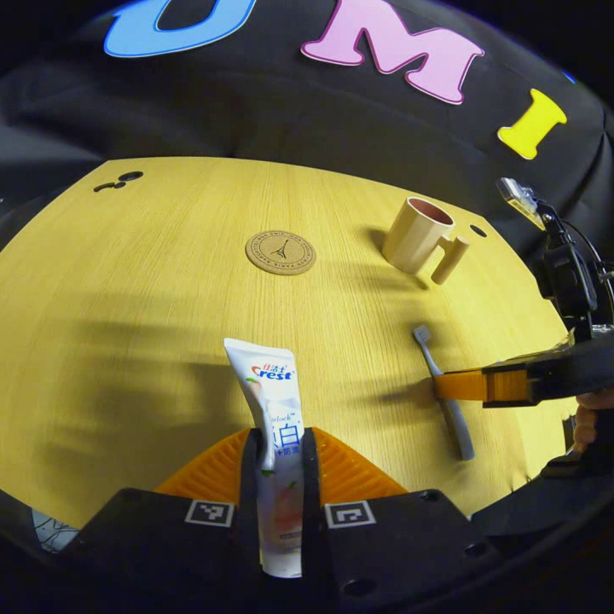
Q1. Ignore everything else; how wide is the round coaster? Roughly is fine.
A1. 9 centimetres or so.

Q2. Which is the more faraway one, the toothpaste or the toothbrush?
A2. The toothbrush lies farther out.

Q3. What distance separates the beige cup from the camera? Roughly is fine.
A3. It's about 29 centimetres away.

